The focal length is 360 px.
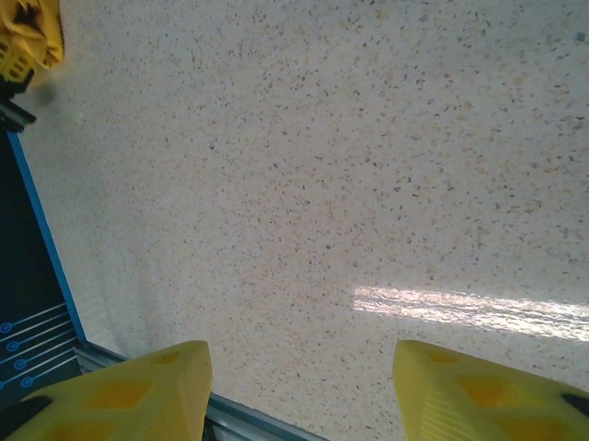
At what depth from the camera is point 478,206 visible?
0.20 m

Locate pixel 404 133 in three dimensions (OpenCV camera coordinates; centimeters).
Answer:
(6.4, -5.4, 21.2)

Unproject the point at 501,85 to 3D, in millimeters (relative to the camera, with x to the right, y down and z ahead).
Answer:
(102, -69, 178)

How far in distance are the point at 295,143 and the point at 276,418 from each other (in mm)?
281

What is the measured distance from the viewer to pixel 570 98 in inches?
6.45

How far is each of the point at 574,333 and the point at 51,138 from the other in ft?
2.00

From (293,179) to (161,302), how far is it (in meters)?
0.27

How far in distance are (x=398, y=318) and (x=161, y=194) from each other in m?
0.27

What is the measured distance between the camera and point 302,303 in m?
0.30

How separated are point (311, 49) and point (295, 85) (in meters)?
0.03

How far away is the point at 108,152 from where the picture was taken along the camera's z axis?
1.381ft

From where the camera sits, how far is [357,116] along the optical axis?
0.744 feet

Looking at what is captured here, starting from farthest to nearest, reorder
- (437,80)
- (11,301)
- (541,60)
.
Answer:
(11,301)
(437,80)
(541,60)

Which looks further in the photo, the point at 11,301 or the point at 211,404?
the point at 11,301

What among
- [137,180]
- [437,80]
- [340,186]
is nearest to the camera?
[437,80]

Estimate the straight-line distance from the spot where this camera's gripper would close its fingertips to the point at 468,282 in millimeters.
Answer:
159

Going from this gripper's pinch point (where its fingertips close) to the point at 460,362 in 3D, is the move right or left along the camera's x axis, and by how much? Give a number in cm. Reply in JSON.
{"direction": "right", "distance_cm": 3.3}

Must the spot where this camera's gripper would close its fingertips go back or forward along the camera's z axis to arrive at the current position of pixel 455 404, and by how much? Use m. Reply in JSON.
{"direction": "back", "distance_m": 0.033}

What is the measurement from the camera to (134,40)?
33.6 cm

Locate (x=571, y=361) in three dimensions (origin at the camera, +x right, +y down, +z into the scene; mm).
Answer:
(149, 75, 194)

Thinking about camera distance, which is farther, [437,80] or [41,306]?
[41,306]

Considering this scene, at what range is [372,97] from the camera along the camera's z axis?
0.22 meters

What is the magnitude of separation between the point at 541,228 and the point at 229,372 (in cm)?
33.4

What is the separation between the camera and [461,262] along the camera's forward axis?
0.21 m

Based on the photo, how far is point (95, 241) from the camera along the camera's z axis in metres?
0.51

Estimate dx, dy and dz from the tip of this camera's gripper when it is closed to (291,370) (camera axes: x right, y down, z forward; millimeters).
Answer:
(-6, 102, 241)

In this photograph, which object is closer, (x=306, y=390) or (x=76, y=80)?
(x=306, y=390)
